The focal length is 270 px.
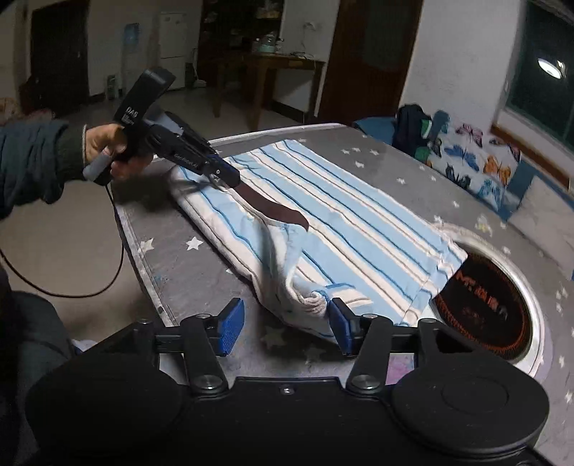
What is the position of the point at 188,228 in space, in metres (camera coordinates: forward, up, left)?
(0.339, 0.014, 0.133)

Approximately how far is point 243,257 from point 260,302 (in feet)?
0.182

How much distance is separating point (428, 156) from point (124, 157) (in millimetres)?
1750

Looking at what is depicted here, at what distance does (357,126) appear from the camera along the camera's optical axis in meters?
1.434

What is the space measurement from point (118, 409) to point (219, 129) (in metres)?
2.688

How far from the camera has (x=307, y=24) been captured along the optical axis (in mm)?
2177

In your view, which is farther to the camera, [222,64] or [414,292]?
[222,64]

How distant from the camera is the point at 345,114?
2.629m

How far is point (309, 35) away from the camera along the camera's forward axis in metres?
2.237

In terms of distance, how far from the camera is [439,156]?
1.510 m

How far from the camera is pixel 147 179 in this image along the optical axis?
41.7cm

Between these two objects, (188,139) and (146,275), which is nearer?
(146,275)

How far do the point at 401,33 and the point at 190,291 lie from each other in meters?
2.758

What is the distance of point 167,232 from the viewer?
1.081 feet

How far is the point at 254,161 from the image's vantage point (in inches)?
19.32

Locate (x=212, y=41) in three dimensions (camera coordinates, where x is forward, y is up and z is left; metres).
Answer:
(3.445, 3.337, 1.277)

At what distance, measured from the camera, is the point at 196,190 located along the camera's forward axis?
37.1 centimetres

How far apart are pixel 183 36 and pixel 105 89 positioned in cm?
157.6

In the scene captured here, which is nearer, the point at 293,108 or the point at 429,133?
the point at 429,133

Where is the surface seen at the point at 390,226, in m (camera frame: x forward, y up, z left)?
(0.404, 0.020, -0.162)

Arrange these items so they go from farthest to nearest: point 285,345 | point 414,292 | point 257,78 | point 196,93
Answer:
point 196,93 → point 257,78 → point 414,292 → point 285,345

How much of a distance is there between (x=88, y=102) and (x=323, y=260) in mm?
4927

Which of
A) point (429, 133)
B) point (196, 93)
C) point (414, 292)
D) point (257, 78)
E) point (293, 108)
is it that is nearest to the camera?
point (414, 292)
